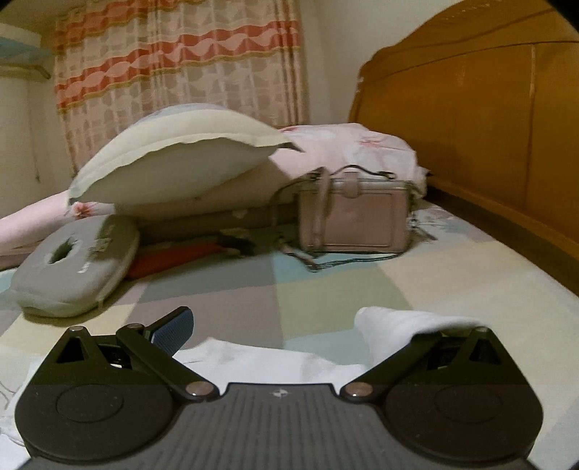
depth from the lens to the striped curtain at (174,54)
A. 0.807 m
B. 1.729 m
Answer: B
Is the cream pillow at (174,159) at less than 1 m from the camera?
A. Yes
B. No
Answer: A
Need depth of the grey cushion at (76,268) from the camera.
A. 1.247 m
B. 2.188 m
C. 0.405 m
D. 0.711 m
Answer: C
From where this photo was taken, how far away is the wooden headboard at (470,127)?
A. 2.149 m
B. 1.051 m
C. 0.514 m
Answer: C
